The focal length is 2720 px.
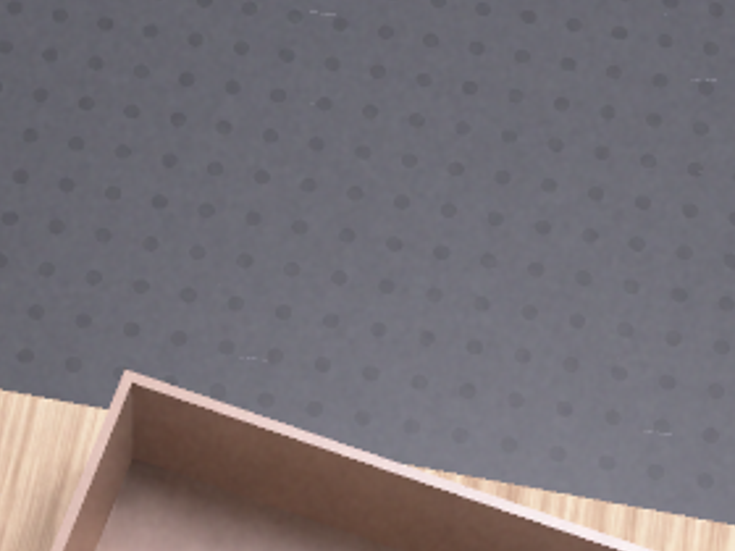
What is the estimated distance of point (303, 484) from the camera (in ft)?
5.182

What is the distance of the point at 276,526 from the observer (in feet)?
5.324

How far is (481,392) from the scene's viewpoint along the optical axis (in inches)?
100.03

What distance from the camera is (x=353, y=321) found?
2.562 metres

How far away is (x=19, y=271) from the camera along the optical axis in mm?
2558

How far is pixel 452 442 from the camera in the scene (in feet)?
8.259

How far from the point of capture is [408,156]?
2.641 m

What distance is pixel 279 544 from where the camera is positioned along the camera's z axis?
1618 millimetres
